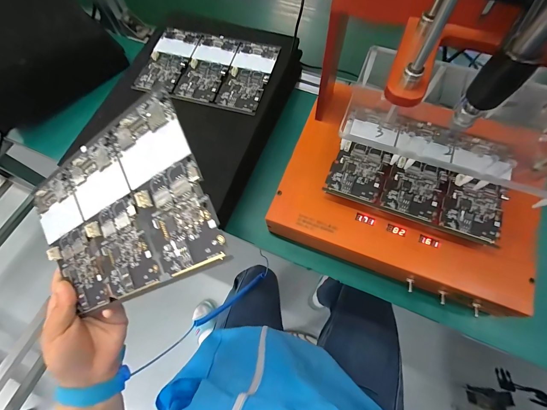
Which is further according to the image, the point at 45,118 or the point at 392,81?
the point at 45,118

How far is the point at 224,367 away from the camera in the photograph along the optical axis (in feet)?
1.346

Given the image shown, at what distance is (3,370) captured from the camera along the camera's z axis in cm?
79.3

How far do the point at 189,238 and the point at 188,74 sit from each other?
34.2cm

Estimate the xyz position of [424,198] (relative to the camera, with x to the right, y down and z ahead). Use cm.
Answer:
(18.2, -0.8, 33.4)

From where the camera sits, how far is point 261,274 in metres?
0.699

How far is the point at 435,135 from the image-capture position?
36.0cm

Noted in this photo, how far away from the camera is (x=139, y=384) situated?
2.261 feet

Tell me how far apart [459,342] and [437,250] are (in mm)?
808

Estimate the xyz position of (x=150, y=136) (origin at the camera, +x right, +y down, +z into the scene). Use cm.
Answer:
(-9.5, -5.3, 21.3)

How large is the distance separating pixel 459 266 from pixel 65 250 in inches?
17.15

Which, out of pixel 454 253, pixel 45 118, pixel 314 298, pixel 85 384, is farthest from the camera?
pixel 314 298

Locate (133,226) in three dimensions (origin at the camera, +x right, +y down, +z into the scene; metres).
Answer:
(-0.117, 0.018, 0.231)

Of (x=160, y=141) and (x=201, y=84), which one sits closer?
(x=160, y=141)

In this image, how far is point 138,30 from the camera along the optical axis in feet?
1.912

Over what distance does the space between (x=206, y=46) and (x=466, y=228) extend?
0.471m

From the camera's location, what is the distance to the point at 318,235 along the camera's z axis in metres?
0.355

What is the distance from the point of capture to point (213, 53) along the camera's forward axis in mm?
460

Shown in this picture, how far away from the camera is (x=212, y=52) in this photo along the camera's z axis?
46.1 cm

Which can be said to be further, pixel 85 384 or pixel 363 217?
pixel 363 217

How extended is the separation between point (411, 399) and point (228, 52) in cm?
110.9

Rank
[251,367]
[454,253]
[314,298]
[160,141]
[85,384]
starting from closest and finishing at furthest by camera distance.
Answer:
[160,141]
[85,384]
[454,253]
[251,367]
[314,298]

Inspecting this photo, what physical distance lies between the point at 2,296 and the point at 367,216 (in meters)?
1.531
